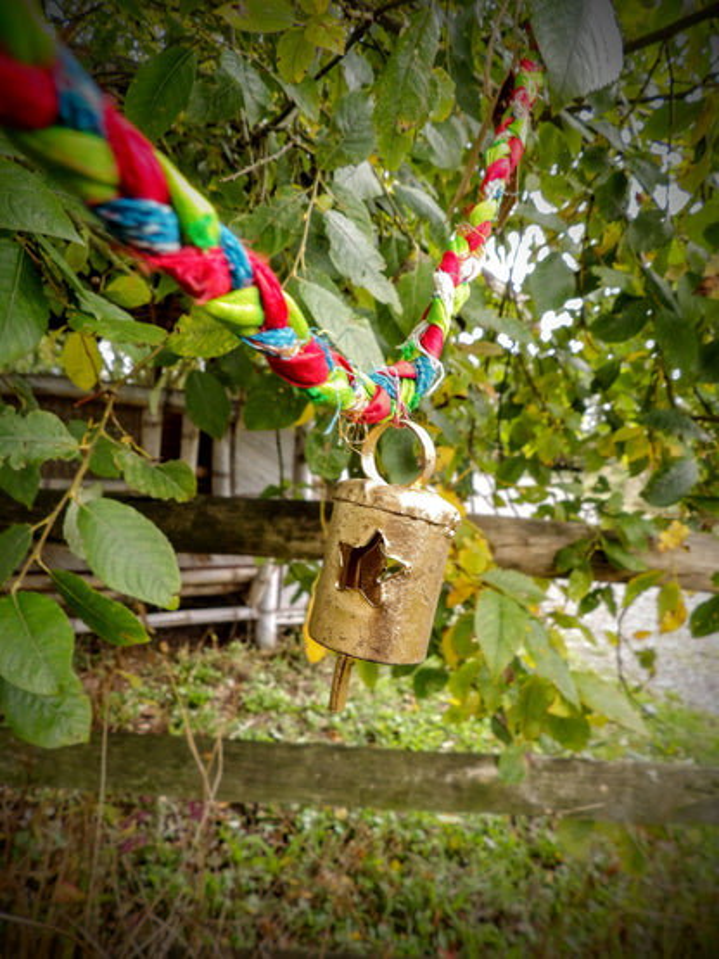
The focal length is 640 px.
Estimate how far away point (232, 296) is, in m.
0.177
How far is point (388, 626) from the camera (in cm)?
24.2
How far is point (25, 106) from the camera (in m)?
0.133
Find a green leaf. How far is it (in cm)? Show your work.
Location: (128, 552)
Endpoints: (82, 503), (173, 605)
Apparent size = √((173 − 82)² + (605 − 503)²) = 137 px
Actual size ≈ 5.9 cm
Distance = focal length × actual size / apparent size = 640 × 5.9 / 137 = 27.6 cm
